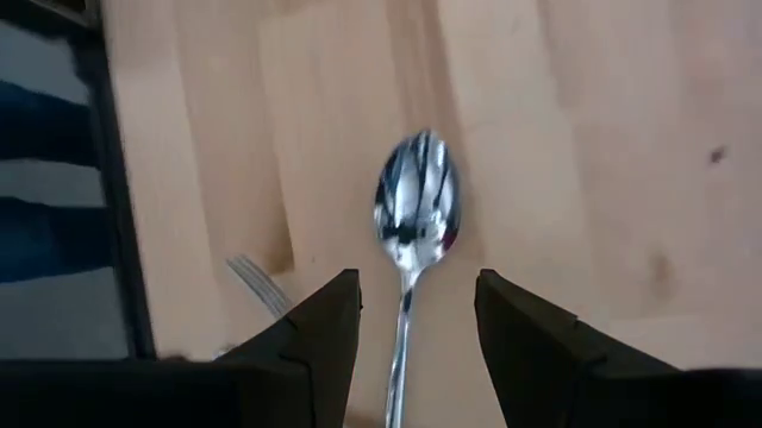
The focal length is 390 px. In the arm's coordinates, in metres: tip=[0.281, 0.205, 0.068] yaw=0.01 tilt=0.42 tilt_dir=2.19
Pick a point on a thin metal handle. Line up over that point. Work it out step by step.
Thin metal handle: pixel (395, 397)
Going straight down, the gripper lands at: (444, 254)
Offset right in the image: about -0.023 m
Offset up in the image: about -0.070 m
Image right, in the arm's axes = (cos(yaw), sin(yaw)) = (cos(0.01), sin(0.01)) = (1.000, 0.010)
Image up, in the arm's axes = (-sin(yaw), cos(yaw)) = (-0.010, 1.000)
Move = offset right * image right + offset up * image up = -0.023 * (1.000, 0.010) + (-0.070) * (-0.010, 1.000) = (-0.022, -0.070) m
Goal = tip + move = (0.281, 0.205) + (-0.022, -0.070) = (0.259, 0.135) m
Distance to move = sqrt((-0.022)^2 + (-0.070)^2) = 0.073 m
Lined up to begin with (within 0.02 m)? 0.073 >= 0.02, so no
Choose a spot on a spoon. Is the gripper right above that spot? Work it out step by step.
Spoon: pixel (417, 212)
Going straight down, the gripper lands at: (444, 254)
Offset right in the image: about -0.011 m
Offset up in the image: about 0.019 m
Image right, in the arm's axes = (cos(yaw), sin(yaw)) = (cos(0.01), sin(0.01)) = (1.000, 0.010)
Image up, in the arm's axes = (-sin(yaw), cos(yaw)) = (-0.010, 1.000)
Move = offset right * image right + offset up * image up = -0.011 * (1.000, 0.010) + 0.019 * (-0.010, 1.000) = (-0.011, 0.019) m
Goal = tip + move = (0.281, 0.205) + (-0.011, 0.019) = (0.270, 0.224) m
Distance to move = sqrt((-0.011)^2 + 0.019^2) = 0.022 m
Lined up (within 0.02 m)? 0.022 >= 0.02, so no
